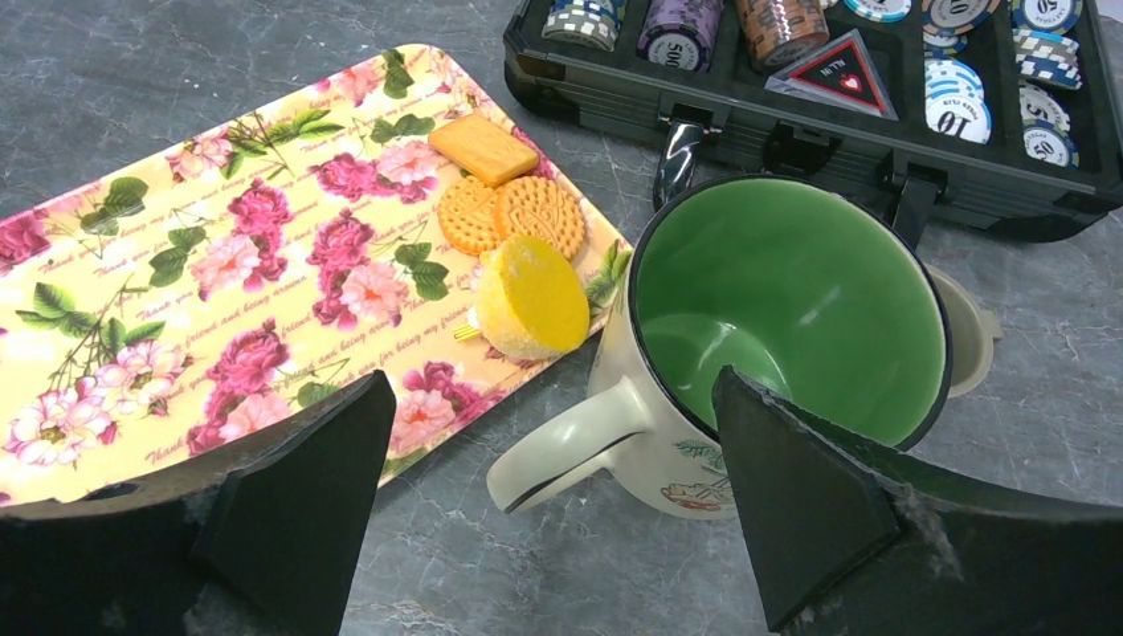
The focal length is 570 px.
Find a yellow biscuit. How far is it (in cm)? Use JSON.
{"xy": [535, 206], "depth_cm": 28.6}
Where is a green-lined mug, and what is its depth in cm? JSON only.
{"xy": [778, 288], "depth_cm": 23.7}
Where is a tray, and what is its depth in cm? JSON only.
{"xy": [240, 274], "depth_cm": 27.9}
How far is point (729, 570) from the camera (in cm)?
24.2
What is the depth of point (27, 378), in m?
0.252
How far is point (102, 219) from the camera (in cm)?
28.9
